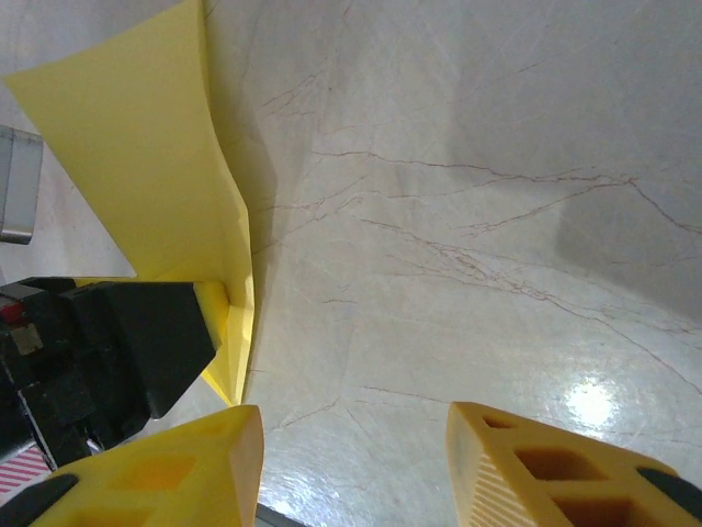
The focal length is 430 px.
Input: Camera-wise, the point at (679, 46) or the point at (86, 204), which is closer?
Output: The point at (679, 46)
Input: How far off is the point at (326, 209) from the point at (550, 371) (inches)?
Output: 4 in
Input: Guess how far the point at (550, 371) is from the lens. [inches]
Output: 5 in
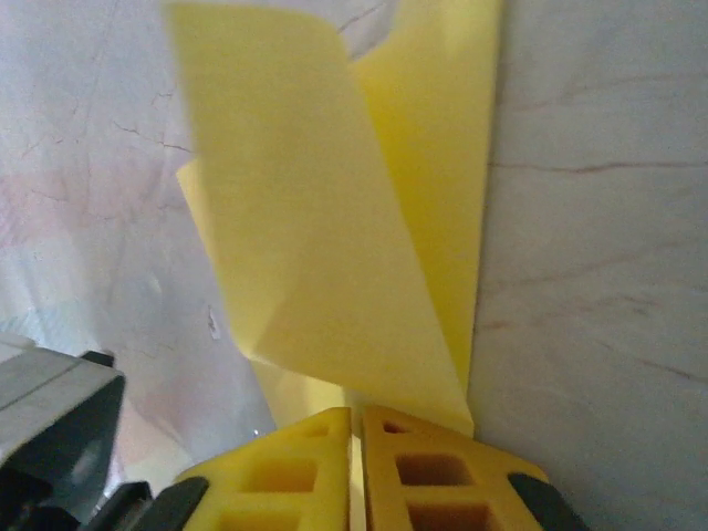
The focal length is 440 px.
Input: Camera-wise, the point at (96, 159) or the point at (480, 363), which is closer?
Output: The point at (480, 363)
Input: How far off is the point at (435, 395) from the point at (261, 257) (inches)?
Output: 2 in
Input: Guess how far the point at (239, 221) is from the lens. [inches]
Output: 4 in
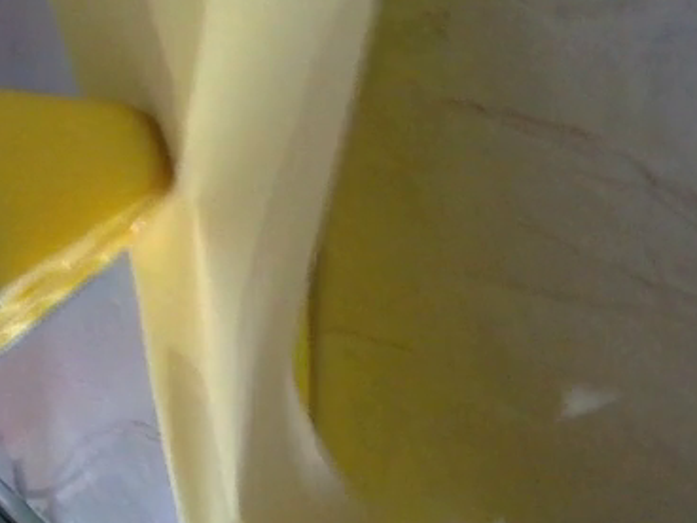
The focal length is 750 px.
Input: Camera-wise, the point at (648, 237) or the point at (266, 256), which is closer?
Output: The point at (648, 237)
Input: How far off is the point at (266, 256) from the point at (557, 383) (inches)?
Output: 2 in
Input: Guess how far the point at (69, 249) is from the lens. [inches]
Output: 4 in
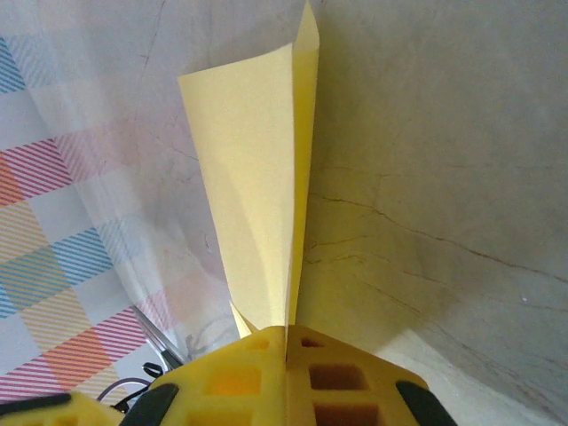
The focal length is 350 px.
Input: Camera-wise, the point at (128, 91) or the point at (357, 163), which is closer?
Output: The point at (357, 163)
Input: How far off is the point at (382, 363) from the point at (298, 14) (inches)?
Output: 3 in
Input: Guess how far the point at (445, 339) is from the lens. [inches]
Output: 3 in
